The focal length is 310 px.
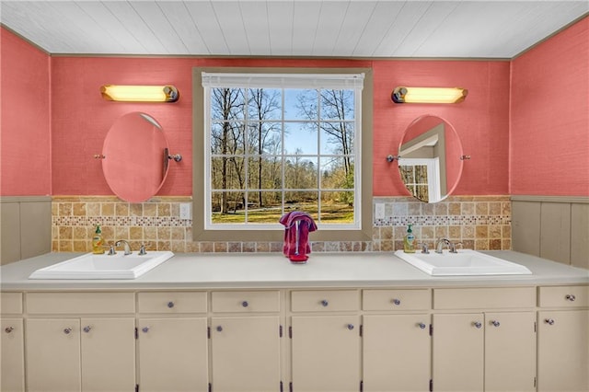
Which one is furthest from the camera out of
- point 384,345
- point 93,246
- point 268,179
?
point 268,179

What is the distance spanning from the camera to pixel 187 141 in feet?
7.89

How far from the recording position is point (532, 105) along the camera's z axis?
2.26 m

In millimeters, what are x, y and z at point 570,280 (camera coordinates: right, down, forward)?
(1602, 489, 1794)

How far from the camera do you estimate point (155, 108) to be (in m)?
2.40

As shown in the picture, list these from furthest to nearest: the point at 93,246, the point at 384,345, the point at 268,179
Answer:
the point at 268,179
the point at 93,246
the point at 384,345

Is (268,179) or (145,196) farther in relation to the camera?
(268,179)

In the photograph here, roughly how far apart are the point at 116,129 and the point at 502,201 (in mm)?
3096

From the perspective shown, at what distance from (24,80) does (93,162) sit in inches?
27.2

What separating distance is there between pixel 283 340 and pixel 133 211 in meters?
1.52

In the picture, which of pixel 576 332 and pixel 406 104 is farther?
pixel 406 104

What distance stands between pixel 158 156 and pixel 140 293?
1074 millimetres

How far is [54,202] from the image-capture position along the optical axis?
240cm

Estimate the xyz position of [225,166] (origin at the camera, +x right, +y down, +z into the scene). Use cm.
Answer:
(-70, -30, 312)

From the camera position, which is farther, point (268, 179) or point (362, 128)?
point (268, 179)

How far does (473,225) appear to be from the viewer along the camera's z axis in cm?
247

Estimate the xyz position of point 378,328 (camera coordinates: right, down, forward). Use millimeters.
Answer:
(486, 767, 1780)

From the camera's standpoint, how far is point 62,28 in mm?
2018

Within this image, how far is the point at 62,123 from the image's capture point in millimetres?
2393

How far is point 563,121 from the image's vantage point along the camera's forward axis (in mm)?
2045

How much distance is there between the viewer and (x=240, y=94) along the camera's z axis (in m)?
2.67

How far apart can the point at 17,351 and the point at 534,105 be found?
3693 millimetres

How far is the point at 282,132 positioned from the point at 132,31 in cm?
120
